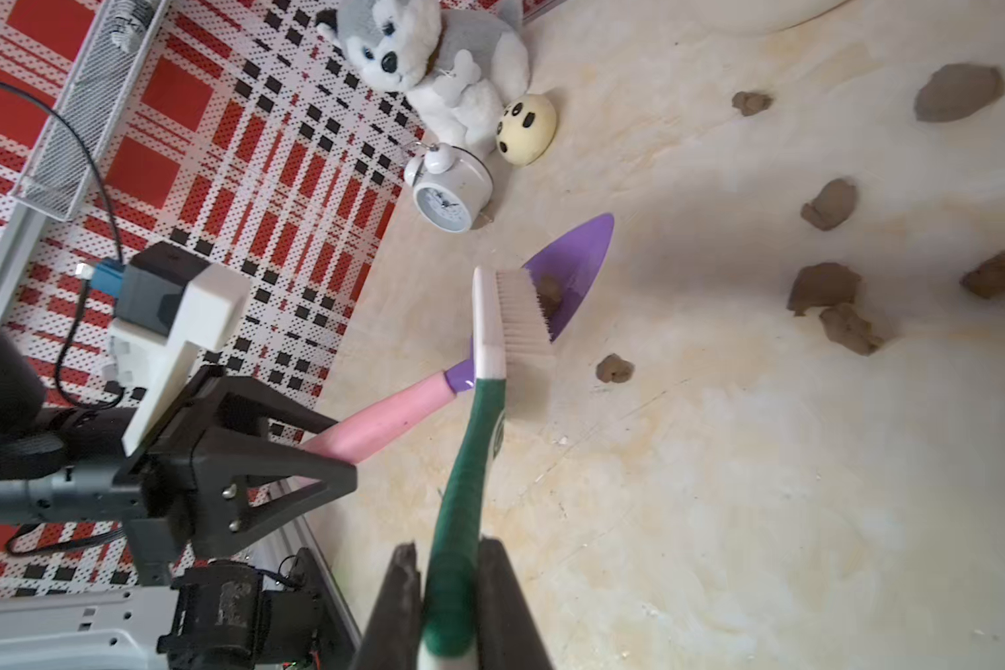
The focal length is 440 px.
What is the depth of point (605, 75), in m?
0.439
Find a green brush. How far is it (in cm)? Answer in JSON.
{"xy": [513, 339], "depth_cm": 16.5}
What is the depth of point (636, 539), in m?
0.267
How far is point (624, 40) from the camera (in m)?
0.435
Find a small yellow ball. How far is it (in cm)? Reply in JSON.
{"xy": [526, 127], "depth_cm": 45.6}
